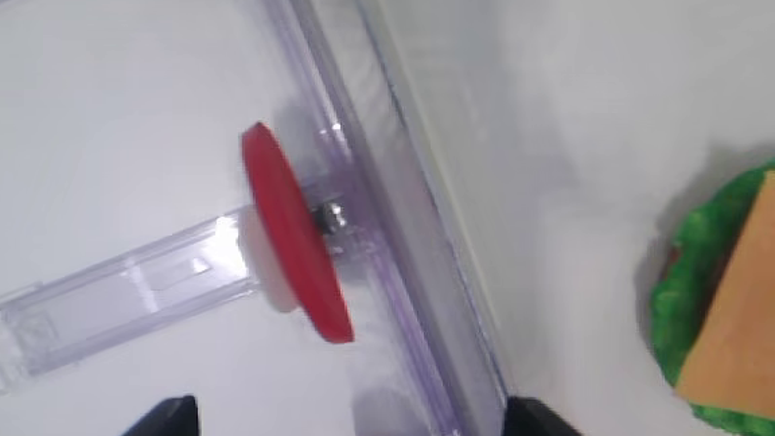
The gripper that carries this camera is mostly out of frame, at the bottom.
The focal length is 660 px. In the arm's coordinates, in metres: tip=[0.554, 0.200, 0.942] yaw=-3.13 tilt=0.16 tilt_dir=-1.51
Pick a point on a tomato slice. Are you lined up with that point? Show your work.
Tomato slice: pixel (298, 246)
Where the gripper would land: (348, 296)
Offset right in the image ≈ -0.015 m
Offset up in the image ≈ 0.020 m
Image right, in the arm's axes = (cos(yaw), sin(yaw)) = (cos(-3.13), sin(-3.13)) = (-1.000, -0.012)
Image up, in the arm's axes = (-sin(yaw), cos(yaw)) = (0.012, -1.000)
Move = offset right × image right + offset up × image up = -0.015 × (-1.000, -0.012) + 0.020 × (0.012, -1.000) = (0.015, -0.020) m
Target = tip + move = (0.554, 0.200) + (0.015, -0.020) = (0.569, 0.180) m
Length of the move = √(0.015² + (-0.020)²) = 0.025 m
Lined up (within 0.02 m)? 0.025 ≥ 0.02, so no
